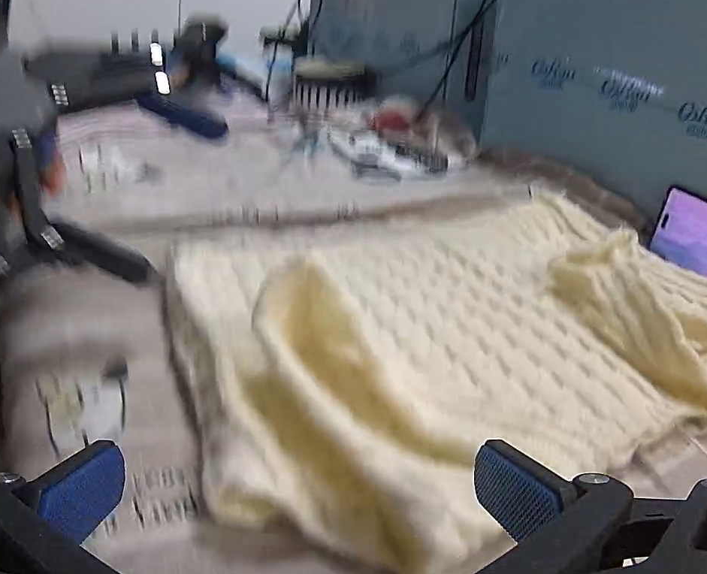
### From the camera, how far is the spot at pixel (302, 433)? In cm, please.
approximately 18.7 cm

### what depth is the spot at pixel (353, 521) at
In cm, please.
approximately 16.9 cm

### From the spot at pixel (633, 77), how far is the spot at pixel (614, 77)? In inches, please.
approximately 0.8 in

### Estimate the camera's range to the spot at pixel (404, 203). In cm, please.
approximately 45.6 cm

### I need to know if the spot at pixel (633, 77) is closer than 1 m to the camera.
yes

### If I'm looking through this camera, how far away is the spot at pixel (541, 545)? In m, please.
approximately 0.070 m

